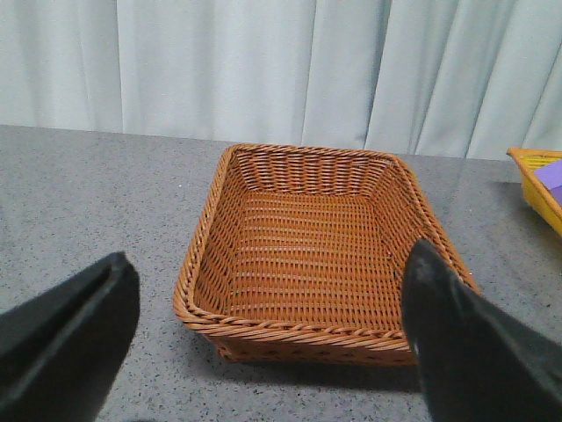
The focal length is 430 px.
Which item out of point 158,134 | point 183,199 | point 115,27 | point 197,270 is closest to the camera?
point 197,270

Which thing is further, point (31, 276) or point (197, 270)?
point (31, 276)

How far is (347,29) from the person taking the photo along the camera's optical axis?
0.682 meters

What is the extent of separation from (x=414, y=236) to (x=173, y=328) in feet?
0.842

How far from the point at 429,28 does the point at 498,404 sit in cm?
70.5

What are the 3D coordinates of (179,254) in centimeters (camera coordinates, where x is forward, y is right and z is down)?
(47.2, -11.2, 6.9)

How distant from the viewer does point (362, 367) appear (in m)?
0.359

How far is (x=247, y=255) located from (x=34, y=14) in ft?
1.715

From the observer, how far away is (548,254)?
530mm

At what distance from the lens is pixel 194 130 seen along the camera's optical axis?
770mm

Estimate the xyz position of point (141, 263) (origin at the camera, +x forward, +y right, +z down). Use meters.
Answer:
(0.455, -0.147, 0.075)

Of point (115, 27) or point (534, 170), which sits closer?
point (534, 170)

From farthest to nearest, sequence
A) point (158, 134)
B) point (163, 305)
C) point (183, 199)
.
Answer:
point (158, 134), point (183, 199), point (163, 305)

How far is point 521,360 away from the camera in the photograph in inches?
2.68

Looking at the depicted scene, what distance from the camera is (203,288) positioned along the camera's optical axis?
1.168 ft

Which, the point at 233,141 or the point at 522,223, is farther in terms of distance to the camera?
the point at 233,141

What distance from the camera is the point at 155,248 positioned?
48.0 centimetres

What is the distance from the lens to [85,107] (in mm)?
739

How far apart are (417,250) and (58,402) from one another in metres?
0.080

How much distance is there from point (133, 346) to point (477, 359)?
0.338 metres

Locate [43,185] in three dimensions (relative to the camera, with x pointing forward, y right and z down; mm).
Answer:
(582, -319, -7)

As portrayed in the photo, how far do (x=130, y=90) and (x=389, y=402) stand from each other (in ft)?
2.009

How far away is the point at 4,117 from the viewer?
2.461 ft
